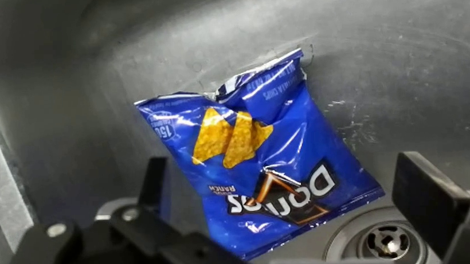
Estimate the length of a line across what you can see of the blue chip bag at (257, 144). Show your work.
Physical size ≈ 11.6 cm
Opposite edges: (223, 85), (305, 229)
Apparent size = √((305 − 223)² + (229 − 85)²) = 166 px
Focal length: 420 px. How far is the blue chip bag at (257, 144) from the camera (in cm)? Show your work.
Depth = focal length × physical size ÷ apparent size = 420 × 11.6 ÷ 166 = 29.3 cm
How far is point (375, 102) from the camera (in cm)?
29.7
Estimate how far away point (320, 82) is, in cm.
30.1
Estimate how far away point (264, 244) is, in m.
0.303
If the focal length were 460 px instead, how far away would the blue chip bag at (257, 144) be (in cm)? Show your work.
Depth = focal length × physical size ÷ apparent size = 460 × 11.6 ÷ 166 = 32.1 cm
